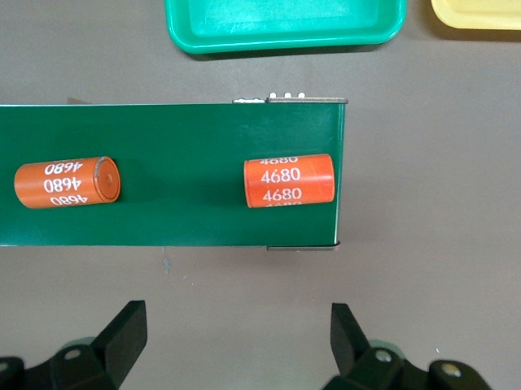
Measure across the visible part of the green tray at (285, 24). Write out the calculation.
Physical size ≈ 24.9 cm
Edge pixels: (167, 27), (401, 27)
Size in pixels = 401 - 167 = 234 px
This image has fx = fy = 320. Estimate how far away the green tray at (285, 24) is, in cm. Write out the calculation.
Distance = focal length * physical size / size in pixels = 320 * 24.9 / 234 = 34.1 cm
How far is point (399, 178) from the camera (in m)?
0.393
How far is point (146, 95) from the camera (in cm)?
37.2
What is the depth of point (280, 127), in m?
0.312
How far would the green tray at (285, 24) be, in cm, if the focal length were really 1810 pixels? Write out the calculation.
Distance = focal length * physical size / size in pixels = 1810 * 24.9 / 234 = 192.6 cm
